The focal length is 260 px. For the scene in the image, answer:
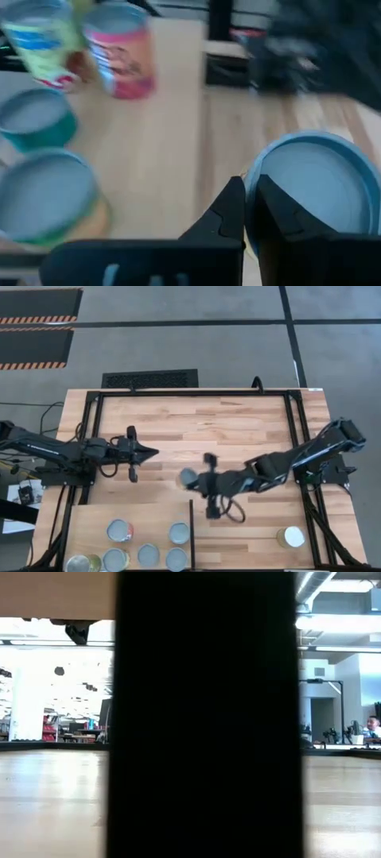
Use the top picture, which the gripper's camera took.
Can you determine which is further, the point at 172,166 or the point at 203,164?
the point at 203,164

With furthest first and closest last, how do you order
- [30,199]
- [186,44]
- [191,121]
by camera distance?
[186,44], [191,121], [30,199]

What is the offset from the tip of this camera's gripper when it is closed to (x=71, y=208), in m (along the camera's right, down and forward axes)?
(-0.098, 0.022, 0.064)

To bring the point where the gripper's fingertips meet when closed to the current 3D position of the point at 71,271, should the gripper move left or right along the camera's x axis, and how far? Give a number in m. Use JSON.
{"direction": "left", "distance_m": 0.038}

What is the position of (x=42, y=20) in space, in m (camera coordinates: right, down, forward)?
(-0.144, -0.120, 0.267)

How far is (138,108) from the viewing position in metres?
0.292

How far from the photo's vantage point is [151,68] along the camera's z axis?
299 mm

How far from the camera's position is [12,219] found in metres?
0.172

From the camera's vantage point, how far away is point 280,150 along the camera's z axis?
4.52 inches

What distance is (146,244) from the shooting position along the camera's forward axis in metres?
0.034

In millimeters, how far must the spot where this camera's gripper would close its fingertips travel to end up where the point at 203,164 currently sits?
313

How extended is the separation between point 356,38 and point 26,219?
0.286 m

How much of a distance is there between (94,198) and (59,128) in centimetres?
10.8

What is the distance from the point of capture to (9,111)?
0.260 metres

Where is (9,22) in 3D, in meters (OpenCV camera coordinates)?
(-0.175, -0.118, 0.268)

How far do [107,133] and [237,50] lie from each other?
42.5 centimetres

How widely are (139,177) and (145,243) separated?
20.4cm

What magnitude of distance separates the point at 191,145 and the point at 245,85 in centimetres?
33.9

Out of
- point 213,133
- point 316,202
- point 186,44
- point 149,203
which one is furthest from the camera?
point 213,133

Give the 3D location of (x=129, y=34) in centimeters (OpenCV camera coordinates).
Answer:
(-5.8, -10.6, 25.6)

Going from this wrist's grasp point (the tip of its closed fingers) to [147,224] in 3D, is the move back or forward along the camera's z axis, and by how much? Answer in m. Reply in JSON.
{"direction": "forward", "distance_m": 0.098}

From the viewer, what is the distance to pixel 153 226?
204mm

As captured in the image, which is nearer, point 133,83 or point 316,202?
point 316,202

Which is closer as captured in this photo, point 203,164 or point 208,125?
point 203,164

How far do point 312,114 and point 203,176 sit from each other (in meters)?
0.259

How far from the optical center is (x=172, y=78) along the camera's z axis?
1.042ft

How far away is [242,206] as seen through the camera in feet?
0.245
